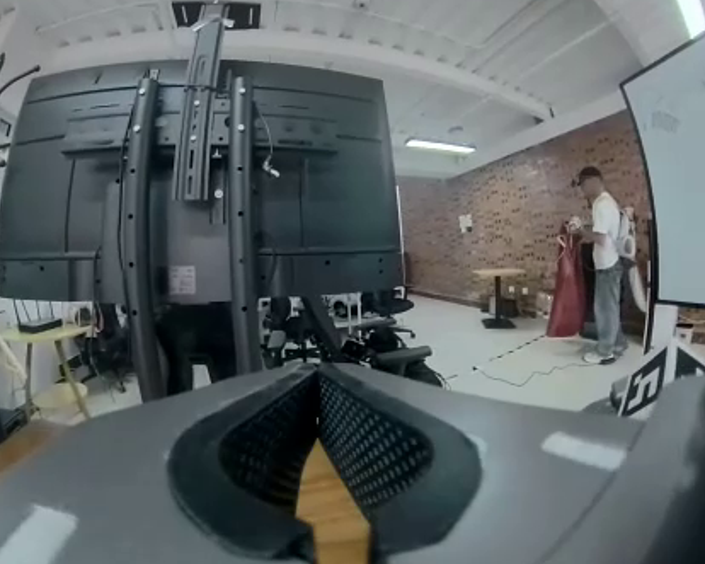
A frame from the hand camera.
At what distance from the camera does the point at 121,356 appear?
roughly 185.7 cm
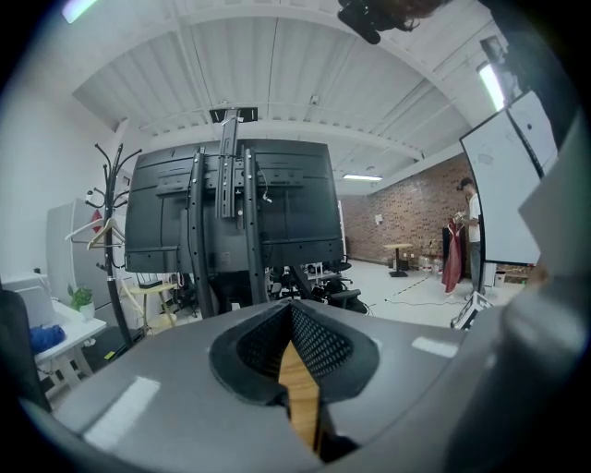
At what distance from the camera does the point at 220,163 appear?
roughly 51.2 cm
